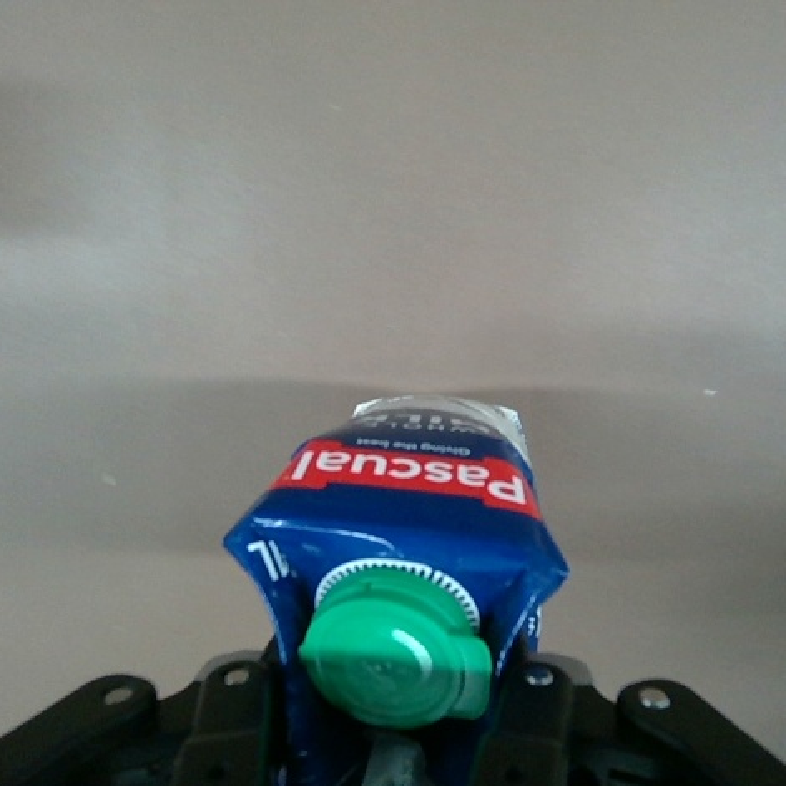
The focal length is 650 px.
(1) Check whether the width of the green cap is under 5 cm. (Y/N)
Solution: Y
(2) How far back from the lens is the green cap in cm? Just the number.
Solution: 10.7
